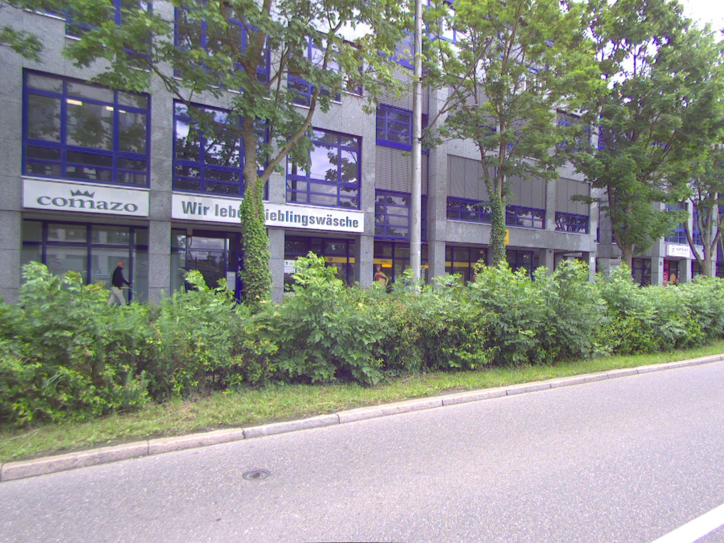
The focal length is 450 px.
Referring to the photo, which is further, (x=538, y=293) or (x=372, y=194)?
(x=372, y=194)

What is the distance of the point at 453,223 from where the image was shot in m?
19.9

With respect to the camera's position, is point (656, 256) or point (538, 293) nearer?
point (538, 293)

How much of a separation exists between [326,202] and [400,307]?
1085 centimetres

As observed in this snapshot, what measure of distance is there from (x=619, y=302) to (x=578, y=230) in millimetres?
16986

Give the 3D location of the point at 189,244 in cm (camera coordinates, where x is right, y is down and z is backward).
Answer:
(-643, -97, -1658)

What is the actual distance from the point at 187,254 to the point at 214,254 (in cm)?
101

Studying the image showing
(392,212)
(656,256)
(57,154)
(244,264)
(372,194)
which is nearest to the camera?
(244,264)

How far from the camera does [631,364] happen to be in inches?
316

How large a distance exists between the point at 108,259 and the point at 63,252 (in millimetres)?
1380

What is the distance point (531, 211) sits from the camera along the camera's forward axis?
23.0 meters

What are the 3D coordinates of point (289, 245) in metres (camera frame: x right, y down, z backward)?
(-3.03, -1.06, -18.69)

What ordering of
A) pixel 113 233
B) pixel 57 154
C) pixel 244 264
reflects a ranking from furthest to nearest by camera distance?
pixel 113 233
pixel 57 154
pixel 244 264

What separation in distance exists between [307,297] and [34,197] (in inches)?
410

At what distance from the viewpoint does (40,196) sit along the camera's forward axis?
11.9m

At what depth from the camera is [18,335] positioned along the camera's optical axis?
4187 millimetres

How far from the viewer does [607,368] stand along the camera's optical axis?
302 inches

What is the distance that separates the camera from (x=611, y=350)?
9219 millimetres

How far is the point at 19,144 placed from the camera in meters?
11.9

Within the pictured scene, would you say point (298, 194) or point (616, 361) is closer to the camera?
point (616, 361)

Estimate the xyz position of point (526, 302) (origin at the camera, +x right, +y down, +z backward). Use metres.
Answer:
(2.79, 0.51, -7.62)

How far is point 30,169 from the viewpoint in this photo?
11.9m

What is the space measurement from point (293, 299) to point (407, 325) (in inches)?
71.4
